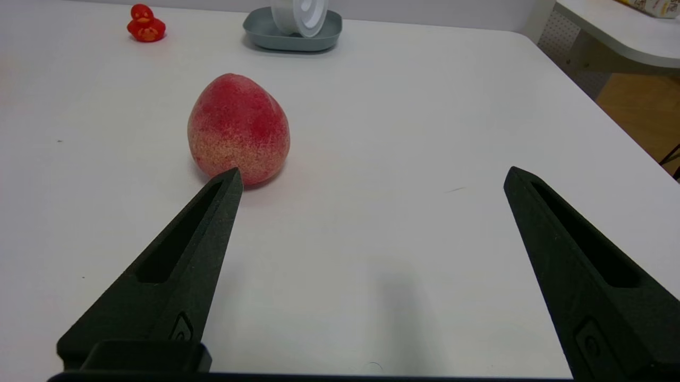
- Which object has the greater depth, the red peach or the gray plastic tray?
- the gray plastic tray
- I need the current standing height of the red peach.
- roughly 0.075 m
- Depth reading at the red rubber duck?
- roughly 0.448 m
